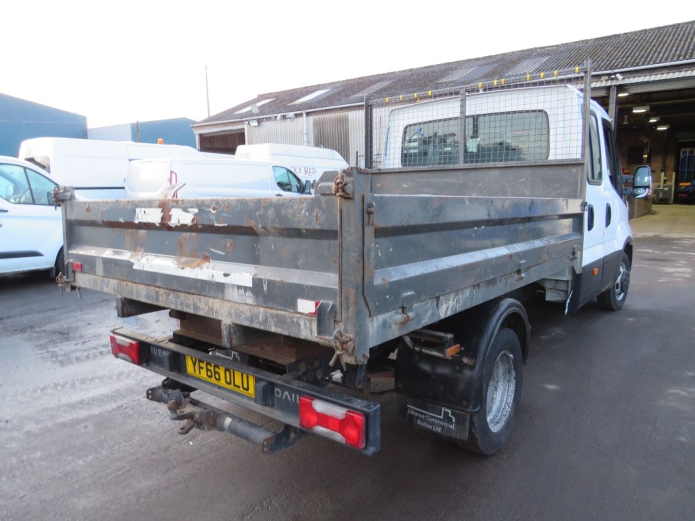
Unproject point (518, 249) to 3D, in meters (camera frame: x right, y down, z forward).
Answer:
(1.04, -0.07, 3.09)

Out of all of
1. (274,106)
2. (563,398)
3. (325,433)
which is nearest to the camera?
(325,433)

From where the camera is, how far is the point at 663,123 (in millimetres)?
27234

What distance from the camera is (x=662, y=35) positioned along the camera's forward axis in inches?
601

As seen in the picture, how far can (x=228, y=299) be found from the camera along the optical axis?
2.37 metres

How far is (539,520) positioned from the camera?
260 cm

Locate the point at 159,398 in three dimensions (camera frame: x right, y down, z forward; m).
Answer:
(-1.12, 0.82, 3.00)

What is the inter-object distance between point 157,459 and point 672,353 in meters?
4.89

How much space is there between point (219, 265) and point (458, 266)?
1.15 meters

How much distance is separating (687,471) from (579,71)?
3010mm

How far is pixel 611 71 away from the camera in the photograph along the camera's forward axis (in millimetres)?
12984

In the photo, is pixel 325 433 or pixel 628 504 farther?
pixel 628 504

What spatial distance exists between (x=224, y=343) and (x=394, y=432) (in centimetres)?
160

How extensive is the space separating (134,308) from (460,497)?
227cm

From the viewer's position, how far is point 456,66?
1998 cm

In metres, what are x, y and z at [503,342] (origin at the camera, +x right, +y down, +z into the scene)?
(0.96, 0.50, 3.10)

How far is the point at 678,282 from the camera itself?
343 inches

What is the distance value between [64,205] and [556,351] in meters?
4.61

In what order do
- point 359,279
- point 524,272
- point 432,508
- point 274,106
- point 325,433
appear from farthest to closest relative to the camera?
point 274,106, point 524,272, point 432,508, point 325,433, point 359,279

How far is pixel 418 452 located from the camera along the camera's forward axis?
129 inches

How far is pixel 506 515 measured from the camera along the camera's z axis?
265 cm

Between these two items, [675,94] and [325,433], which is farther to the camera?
[675,94]

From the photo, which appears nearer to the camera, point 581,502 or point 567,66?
point 581,502
